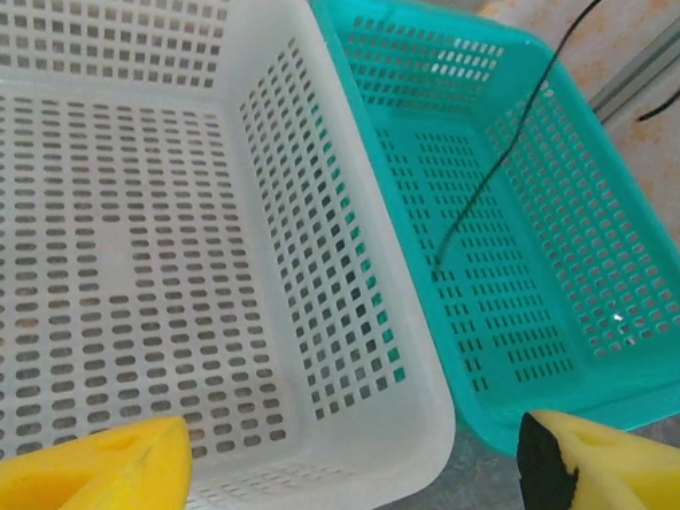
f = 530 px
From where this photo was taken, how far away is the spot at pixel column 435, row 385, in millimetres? Roughly 254 millimetres.
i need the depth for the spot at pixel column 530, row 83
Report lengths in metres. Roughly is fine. It's about 0.50 metres away.
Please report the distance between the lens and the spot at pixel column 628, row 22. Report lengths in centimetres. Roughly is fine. 61 centimetres.
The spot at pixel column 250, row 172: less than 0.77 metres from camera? yep
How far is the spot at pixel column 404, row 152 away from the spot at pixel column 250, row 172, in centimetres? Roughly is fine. The distance is about 17 centimetres.
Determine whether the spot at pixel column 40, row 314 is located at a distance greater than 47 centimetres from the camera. nope
